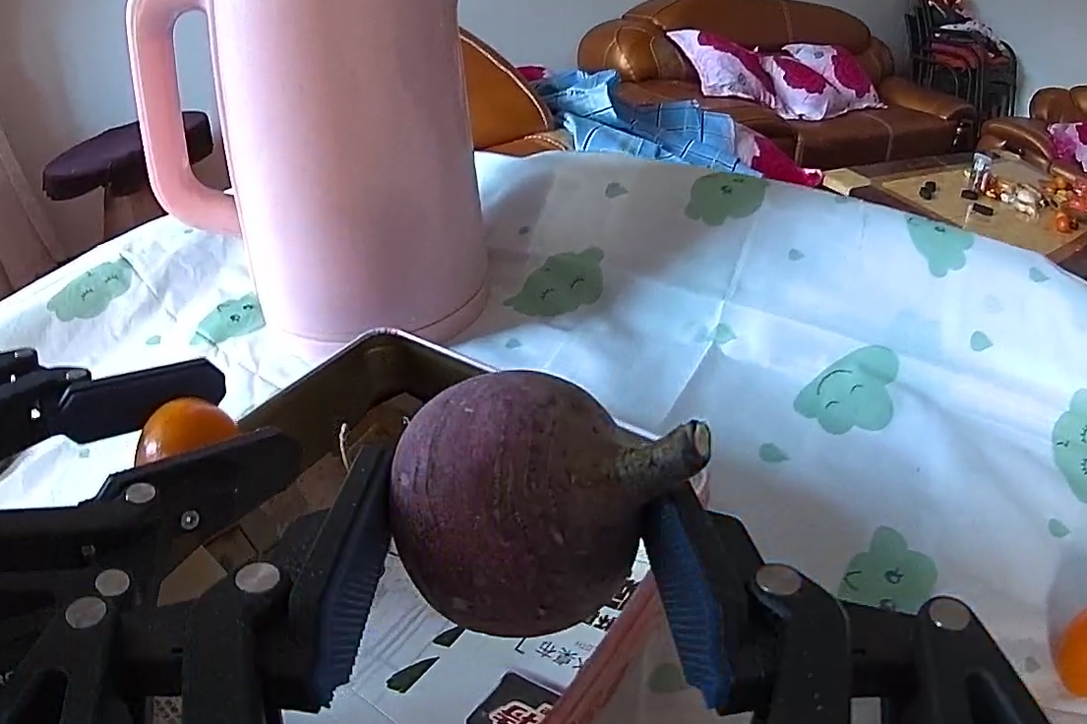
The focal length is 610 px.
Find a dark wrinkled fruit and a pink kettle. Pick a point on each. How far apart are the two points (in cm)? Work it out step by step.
Dark wrinkled fruit: pixel (518, 491), depth ~ 9.2 cm
Pink kettle: pixel (328, 3), depth ~ 22.7 cm
Difference across the image ~ 17.8 cm
Depth difference = 22.7 - 9.2 = 13.5 cm
Total distance = sqrt(difference across the image**2 + depth difference**2) = sqrt(17.8**2 + 13.5**2) = 22.3 cm
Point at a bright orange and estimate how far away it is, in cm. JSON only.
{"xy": [186, 425], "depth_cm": 14.2}
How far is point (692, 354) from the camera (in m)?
0.30
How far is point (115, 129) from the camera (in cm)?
182.4
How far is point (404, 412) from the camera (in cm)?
25.9
